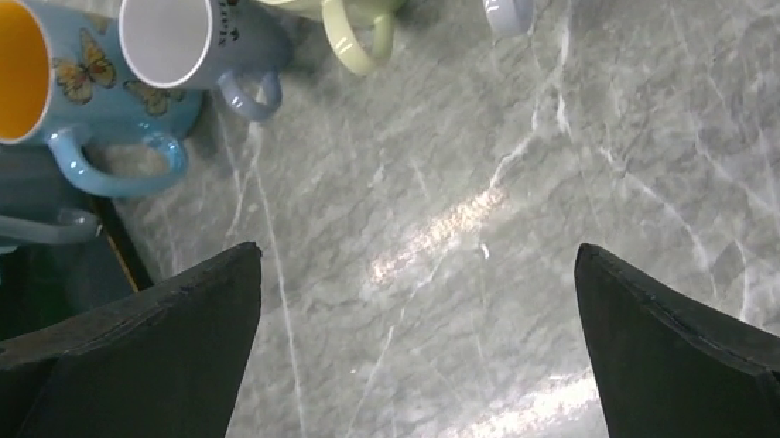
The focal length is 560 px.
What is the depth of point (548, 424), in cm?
33.0
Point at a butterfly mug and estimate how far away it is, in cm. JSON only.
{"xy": [54, 79], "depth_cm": 30.5}
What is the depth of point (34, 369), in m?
0.07
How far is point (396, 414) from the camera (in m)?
0.37
